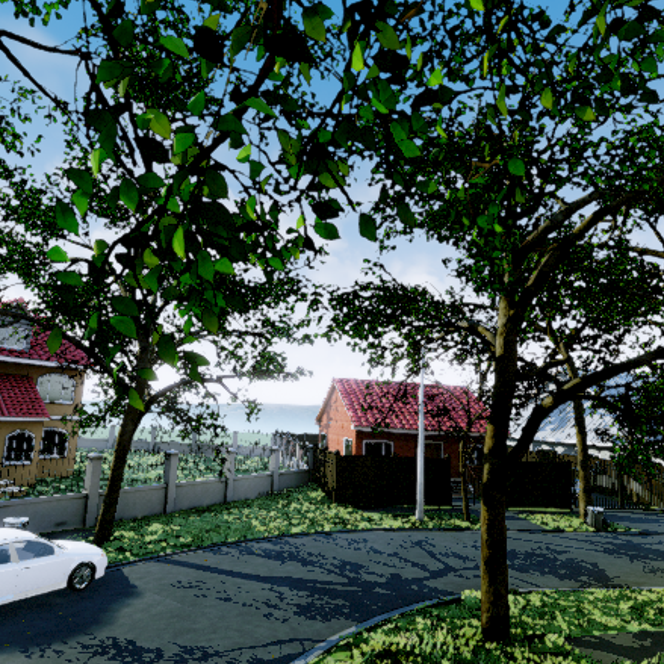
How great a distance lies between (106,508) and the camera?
48.1ft

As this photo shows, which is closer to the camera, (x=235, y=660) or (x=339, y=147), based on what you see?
(x=235, y=660)

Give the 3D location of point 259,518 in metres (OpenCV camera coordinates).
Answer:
(-3.14, 7.84, 19.99)

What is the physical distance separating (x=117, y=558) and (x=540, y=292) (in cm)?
1391

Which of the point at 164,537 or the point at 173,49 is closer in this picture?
the point at 173,49

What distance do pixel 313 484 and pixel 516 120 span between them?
23825 mm

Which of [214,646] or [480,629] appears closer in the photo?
[214,646]

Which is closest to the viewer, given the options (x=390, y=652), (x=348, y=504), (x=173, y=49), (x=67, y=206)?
(x=173, y=49)

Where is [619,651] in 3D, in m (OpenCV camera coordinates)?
(5.78, 6.51, 10.23)

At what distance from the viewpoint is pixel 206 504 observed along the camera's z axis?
71.4 feet

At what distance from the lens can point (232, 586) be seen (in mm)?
12152

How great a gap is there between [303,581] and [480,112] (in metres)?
11.8

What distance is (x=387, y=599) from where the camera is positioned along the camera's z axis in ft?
39.9

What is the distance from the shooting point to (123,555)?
540 inches

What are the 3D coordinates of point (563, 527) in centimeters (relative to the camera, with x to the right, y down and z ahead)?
(1045, 897, 2293)

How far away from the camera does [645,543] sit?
20.8 m

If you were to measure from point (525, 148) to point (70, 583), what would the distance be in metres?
13.1

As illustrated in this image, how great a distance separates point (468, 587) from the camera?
1360 centimetres

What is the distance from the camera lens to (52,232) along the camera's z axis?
51.1ft

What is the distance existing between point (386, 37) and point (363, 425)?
94.7 ft

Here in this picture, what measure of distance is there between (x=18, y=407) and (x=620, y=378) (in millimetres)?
46928

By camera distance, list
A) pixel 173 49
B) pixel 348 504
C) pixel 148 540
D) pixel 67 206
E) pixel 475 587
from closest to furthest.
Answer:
pixel 173 49 → pixel 67 206 → pixel 475 587 → pixel 148 540 → pixel 348 504

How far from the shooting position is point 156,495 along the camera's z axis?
63.6 feet
